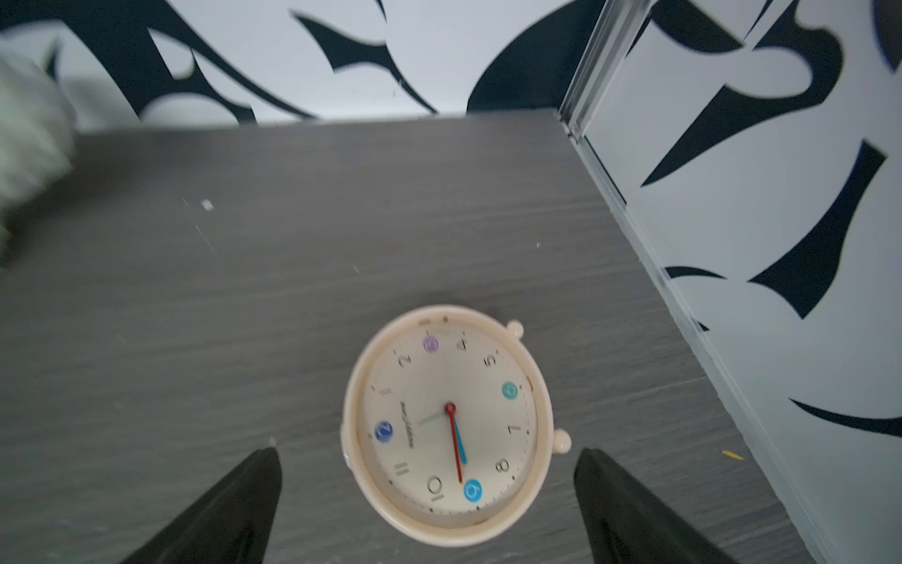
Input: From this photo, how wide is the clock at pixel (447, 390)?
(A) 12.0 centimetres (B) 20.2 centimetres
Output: A
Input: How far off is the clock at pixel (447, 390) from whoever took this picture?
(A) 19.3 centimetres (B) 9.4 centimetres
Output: A
